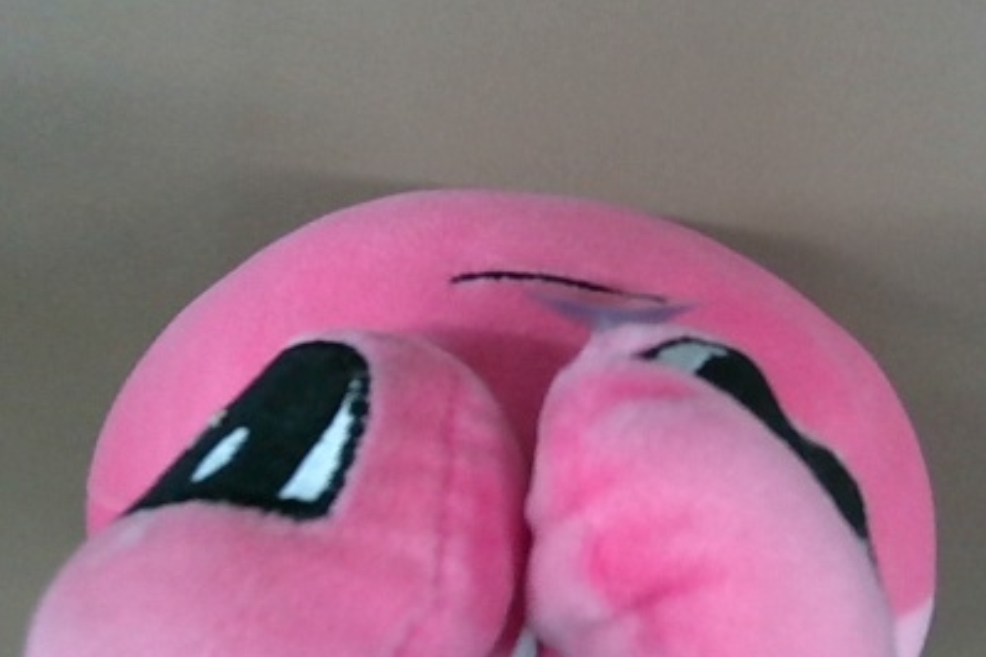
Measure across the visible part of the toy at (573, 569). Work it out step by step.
Real size ≈ 16.7 cm
Edges: (97, 451), (917, 655)
Apparent size = √((917 - 97)² + (655 - 451)²) = 845 px
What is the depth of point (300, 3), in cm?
23.7
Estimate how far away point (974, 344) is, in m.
0.26
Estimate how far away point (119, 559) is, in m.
0.09
